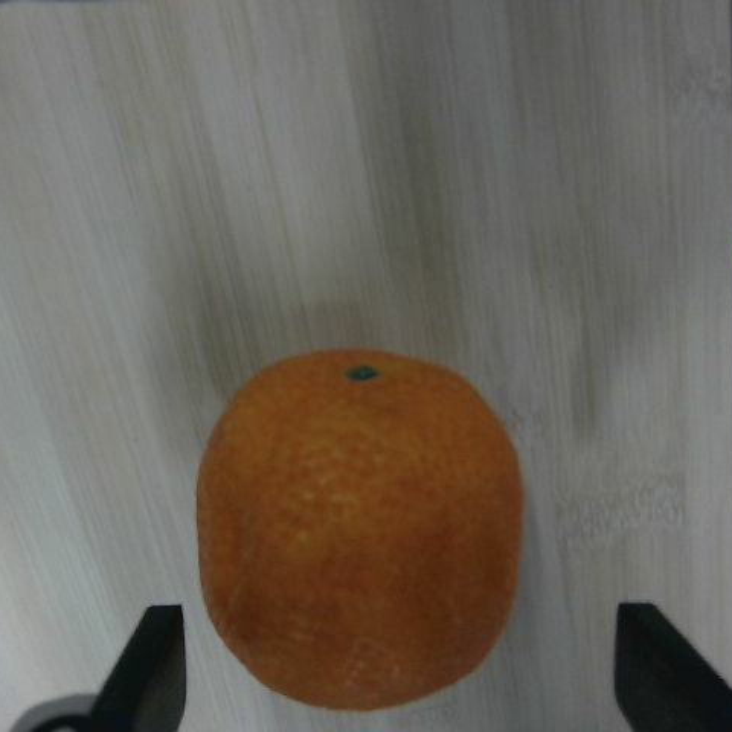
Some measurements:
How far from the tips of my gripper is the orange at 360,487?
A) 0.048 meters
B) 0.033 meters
A) 0.048 meters
